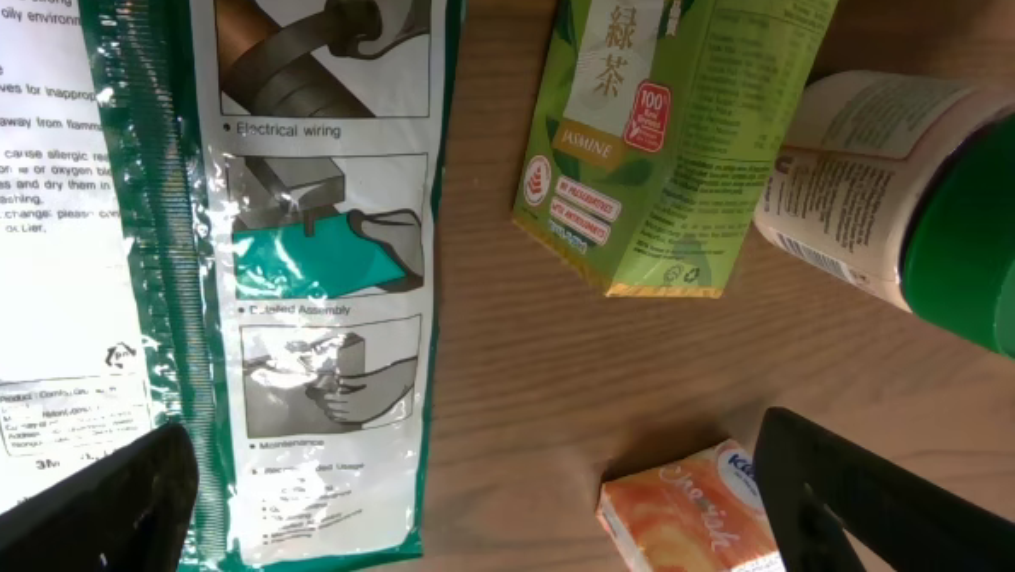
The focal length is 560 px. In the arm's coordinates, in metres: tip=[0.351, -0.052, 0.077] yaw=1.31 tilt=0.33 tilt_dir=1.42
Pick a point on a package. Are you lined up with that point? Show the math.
Package: pixel (686, 35)
Going straight down, the gripper lands at: (383, 290)
Error right in the image ≈ 0.061 m
Error up in the image ≈ 0.068 m
Image right, in the arm's axes = (cos(yaw), sin(yaw)) = (cos(1.31), sin(1.31)) = (0.258, 0.966)
Image up, in the arm's axes = (-sin(yaw), cos(yaw)) = (-0.966, 0.258)
Move = error right × image right + error up × image up = 0.061 × (0.258, 0.966) + 0.068 × (-0.966, 0.258) = (-0.050, 0.076) m
Target = tip + move = (0.351, -0.052) + (-0.050, 0.076) = (0.301, 0.024) m
Length of the move = √((-0.050)² + 0.076²) = 0.091 m
Lined up (within 0.02 m)? 0.091 ≥ 0.02, so no
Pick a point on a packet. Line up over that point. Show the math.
Packet: pixel (273, 60)
Going straight down, the gripper lands at: (383, 290)
Error right in the image ≈ -0.022 m
Error up in the image ≈ 0.062 m
Image right, in the arm's axes = (cos(yaw), sin(yaw)) = (cos(1.31), sin(1.31)) = (0.258, 0.966)
Image up, in the arm's axes = (-sin(yaw), cos(yaw)) = (-0.966, 0.258)
Move = error right × image right + error up × image up = -0.022 × (0.258, 0.966) + 0.062 × (-0.966, 0.258) = (-0.066, -0.005) m
Target = tip + move = (0.351, -0.052) + (-0.066, -0.005) = (0.285, -0.057) m
Length of the move = √((-0.066)² + (-0.005)²) = 0.066 m
Lined up to begin with (within 0.02 m)? 0.066 ≥ 0.02, so no
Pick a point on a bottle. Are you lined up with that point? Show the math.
Bottle: pixel (887, 202)
Going straight down, the gripper lands at: (383, 290)
Error right in the image ≈ 0.132 m
Error up in the image ≈ 0.027 m
Image right, in the arm's axes = (cos(yaw), sin(yaw)) = (cos(1.31), sin(1.31)) = (0.258, 0.966)
Image up, in the arm's axes = (-sin(yaw), cos(yaw)) = (-0.966, 0.258)
Move = error right × image right + error up × image up = 0.132 × (0.258, 0.966) + 0.027 × (-0.966, 0.258) = (0.008, 0.134) m
Target = tip + move = (0.351, -0.052) + (0.008, 0.134) = (0.359, 0.082) m
Length of the move = √(0.008² + 0.134²) = 0.134 m
Lined up (within 0.02 m)? 0.134 ≥ 0.02, so no
